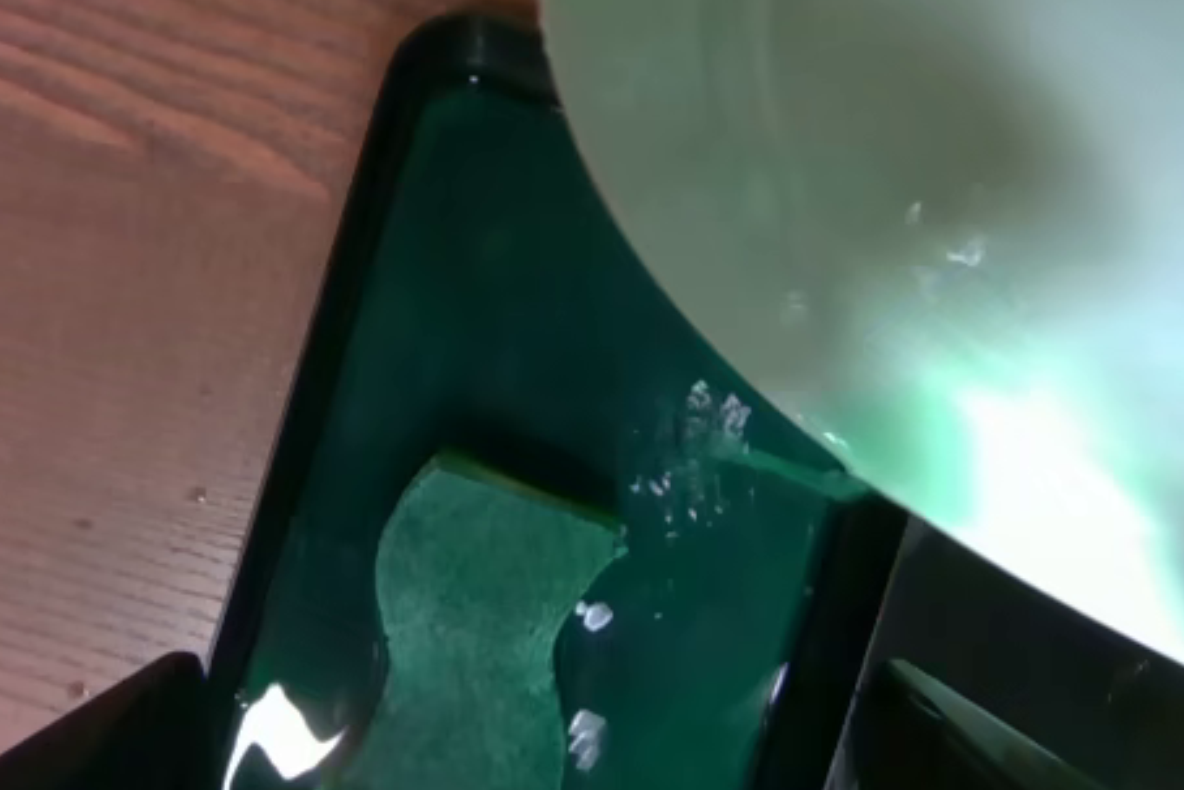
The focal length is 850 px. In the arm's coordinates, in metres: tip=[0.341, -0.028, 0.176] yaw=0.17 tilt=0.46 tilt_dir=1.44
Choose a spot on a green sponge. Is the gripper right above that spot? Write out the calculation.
Green sponge: at (491, 548)
Where the gripper would land: (455, 506)
Gap right in the picture ~ 0.011 m
Gap up in the picture ~ -0.013 m
Picture right, in the arm's axes = (cos(yaw), sin(yaw)) = (cos(0.17), sin(0.17)) = (0.986, 0.169)
Picture up, in the arm's axes = (-sin(yaw), cos(yaw)) = (-0.169, 0.986)
Move = gap right * picture right + gap up * picture up = 0.011 * (0.986, 0.169) + (-0.013) * (-0.169, 0.986) = (0.013, -0.011) m
Target = tip + move = (0.341, -0.028) + (0.013, -0.011) = (0.354, -0.039) m
Distance to move = sqrt(0.013**2 + (-0.011)**2) = 0.017 m
Lined up (within 0.02 m)? 0.017 < 0.02, so yes
